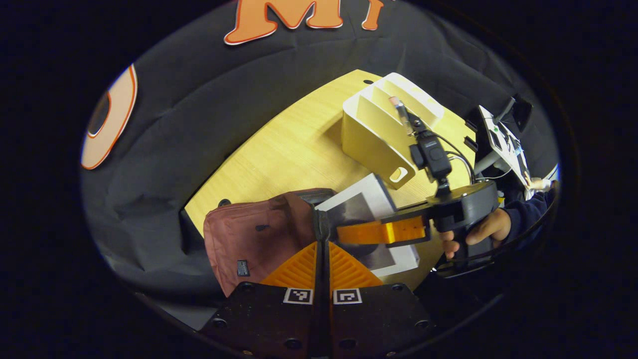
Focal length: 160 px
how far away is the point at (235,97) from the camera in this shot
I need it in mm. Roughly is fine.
331 mm

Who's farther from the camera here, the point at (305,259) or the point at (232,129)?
The point at (232,129)

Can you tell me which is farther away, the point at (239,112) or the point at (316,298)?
The point at (239,112)

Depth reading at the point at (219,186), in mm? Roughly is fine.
511 mm

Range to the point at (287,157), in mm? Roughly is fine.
532 mm

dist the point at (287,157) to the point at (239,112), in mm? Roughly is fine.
235 mm

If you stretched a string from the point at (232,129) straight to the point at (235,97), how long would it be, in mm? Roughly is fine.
131 mm

